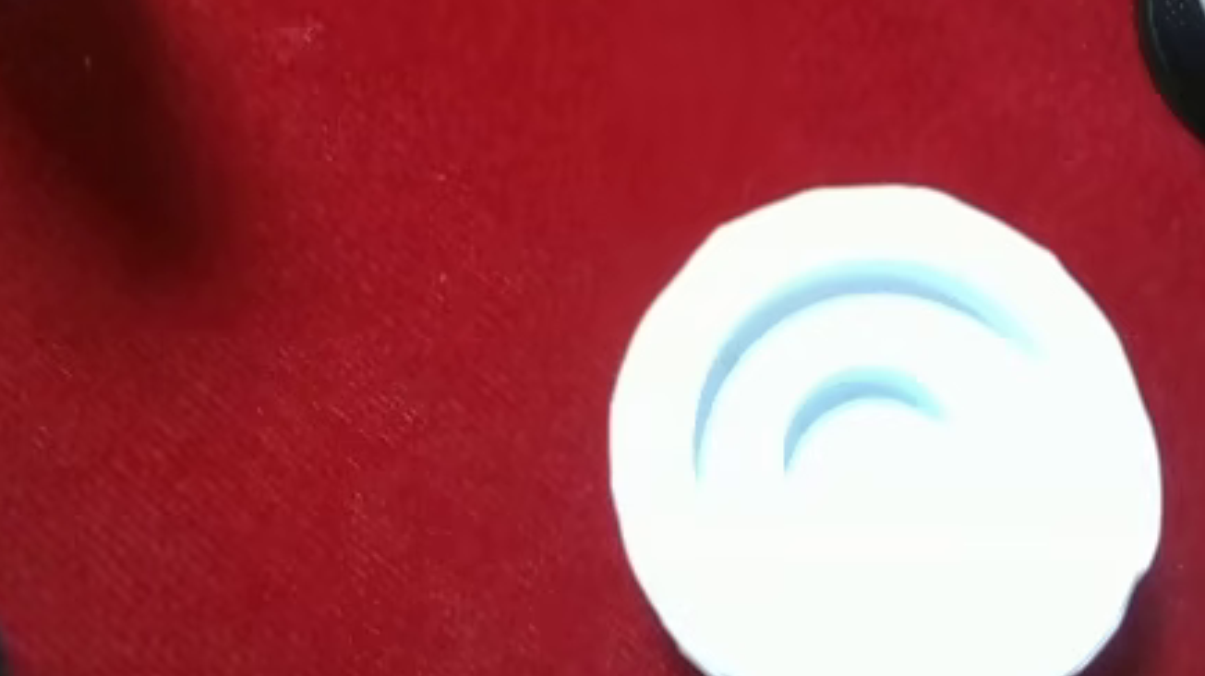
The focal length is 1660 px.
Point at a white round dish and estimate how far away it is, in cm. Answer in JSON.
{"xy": [882, 458], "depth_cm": 33.2}
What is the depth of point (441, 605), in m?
0.337
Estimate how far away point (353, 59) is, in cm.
36.5
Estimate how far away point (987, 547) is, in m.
0.320
